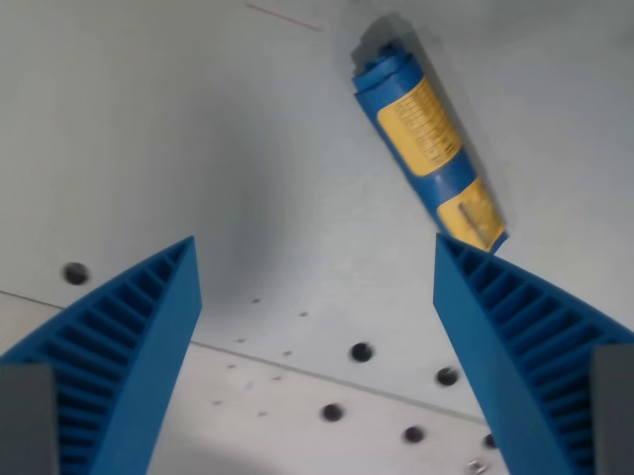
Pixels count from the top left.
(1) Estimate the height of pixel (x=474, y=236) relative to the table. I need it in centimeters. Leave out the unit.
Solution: 2.9
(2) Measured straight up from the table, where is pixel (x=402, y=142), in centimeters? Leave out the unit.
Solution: 2.7
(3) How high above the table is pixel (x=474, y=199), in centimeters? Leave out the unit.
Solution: 2.7
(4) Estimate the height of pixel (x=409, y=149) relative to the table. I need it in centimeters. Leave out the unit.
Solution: 2.7
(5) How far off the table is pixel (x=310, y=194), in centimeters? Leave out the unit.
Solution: 0.0
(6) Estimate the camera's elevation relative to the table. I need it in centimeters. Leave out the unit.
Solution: 36.6
